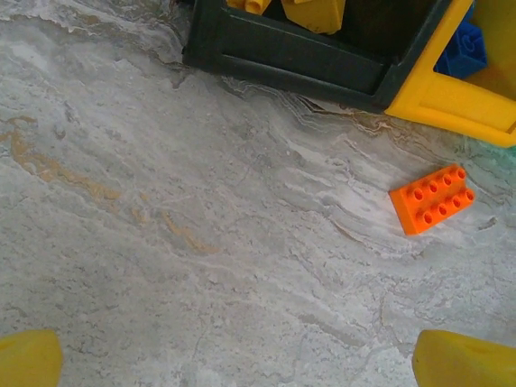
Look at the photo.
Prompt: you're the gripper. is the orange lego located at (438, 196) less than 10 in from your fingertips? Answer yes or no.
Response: Yes

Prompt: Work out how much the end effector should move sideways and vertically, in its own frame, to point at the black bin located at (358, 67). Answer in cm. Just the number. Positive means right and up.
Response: (6.4, 6.3)

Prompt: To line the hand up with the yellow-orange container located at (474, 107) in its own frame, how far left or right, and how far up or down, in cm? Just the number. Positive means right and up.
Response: (14.9, 3.9)

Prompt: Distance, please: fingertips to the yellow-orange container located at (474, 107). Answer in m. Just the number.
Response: 0.222

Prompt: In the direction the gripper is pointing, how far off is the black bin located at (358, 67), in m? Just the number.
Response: 0.133

